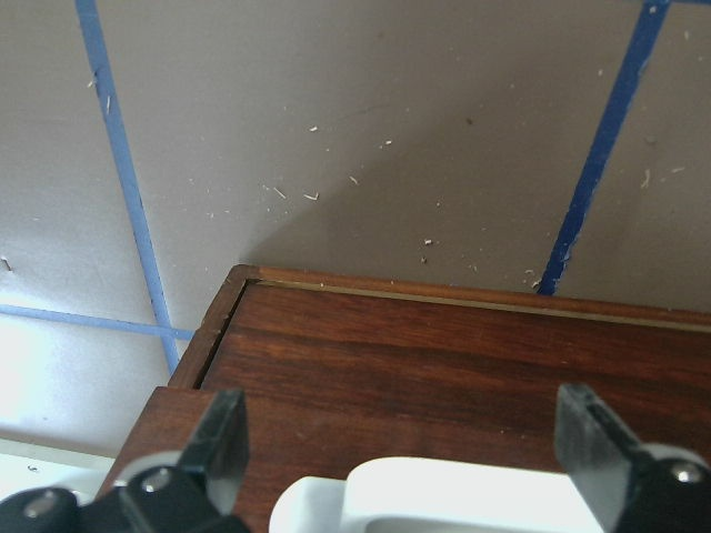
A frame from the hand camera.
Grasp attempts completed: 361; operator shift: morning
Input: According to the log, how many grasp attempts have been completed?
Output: 361 grasp attempts
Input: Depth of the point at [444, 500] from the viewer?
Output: approximately 18.0 centimeters
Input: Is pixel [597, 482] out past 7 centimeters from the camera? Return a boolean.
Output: true
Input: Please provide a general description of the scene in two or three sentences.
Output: A dark reddish-brown wooden item with a raised rim lies in front of a greyish-brown surface that is crossed by blue strips and scattered with small pale debris. A smooth white object is partly visible at the bottom, between two black gripper jaws.
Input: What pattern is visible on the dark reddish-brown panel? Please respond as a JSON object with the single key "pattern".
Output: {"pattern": "wood grain"}
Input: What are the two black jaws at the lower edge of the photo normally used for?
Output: They are normally used for grasping and holding objects.
